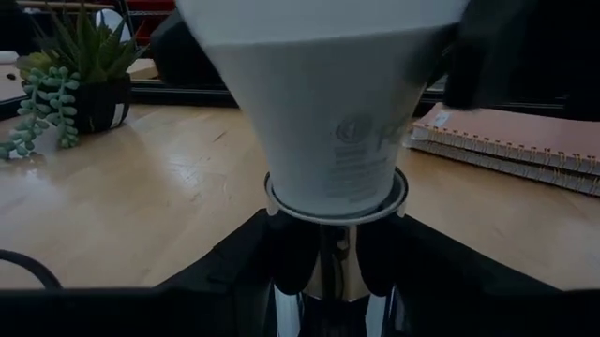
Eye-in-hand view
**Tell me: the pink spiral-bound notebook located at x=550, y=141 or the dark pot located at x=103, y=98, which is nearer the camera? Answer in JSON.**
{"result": "pink spiral-bound notebook"}

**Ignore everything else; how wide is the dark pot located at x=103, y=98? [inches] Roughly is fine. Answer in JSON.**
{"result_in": 2}

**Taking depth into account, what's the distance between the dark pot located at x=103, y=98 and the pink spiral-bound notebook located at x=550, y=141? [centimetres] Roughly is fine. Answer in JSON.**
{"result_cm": 42}

